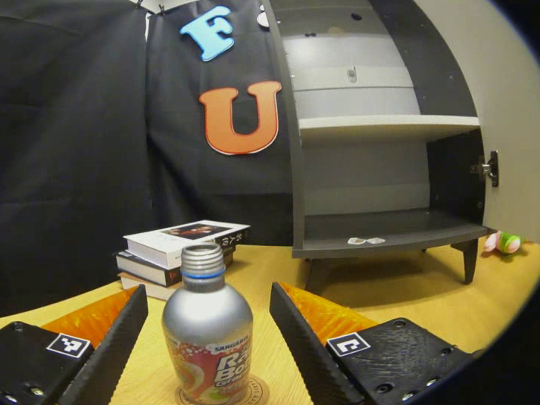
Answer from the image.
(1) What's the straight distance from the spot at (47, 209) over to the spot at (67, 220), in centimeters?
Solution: Roughly 8.3 cm.
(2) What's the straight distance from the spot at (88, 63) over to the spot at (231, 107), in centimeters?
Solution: Roughly 60.5 cm.
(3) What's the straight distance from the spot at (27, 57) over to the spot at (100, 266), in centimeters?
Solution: Roughly 91.3 cm.
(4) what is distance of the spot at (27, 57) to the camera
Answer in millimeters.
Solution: Maybe 340 mm.
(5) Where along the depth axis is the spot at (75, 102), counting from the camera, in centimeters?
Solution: The spot at (75, 102) sits about 56.5 cm away.
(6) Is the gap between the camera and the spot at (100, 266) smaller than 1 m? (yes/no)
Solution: Yes
